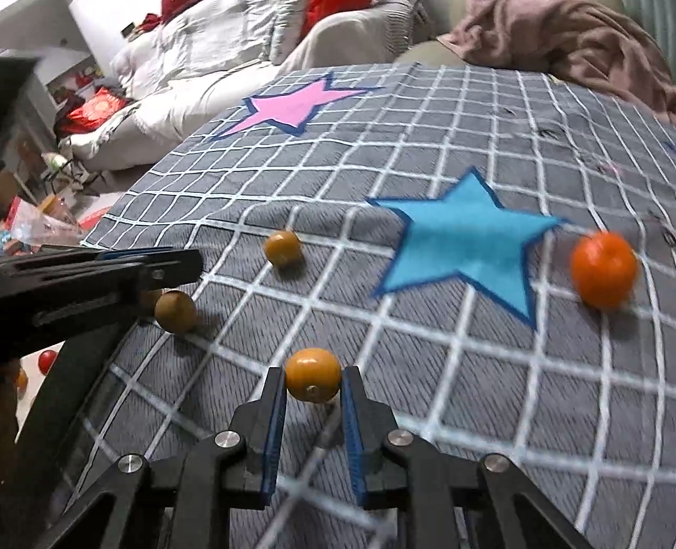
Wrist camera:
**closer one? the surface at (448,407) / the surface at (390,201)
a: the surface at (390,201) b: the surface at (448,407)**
b

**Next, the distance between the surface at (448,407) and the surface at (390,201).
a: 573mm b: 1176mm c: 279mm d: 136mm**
d

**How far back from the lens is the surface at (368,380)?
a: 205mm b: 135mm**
b

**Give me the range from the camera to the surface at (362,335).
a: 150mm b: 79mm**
a

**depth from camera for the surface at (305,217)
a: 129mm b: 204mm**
b

